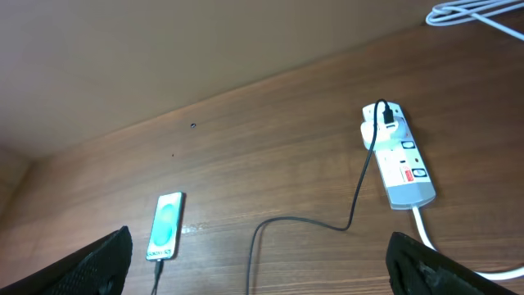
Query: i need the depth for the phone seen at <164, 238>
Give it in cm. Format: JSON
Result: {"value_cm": 55.0}
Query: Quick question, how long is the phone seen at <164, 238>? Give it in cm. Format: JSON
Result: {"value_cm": 13.8}
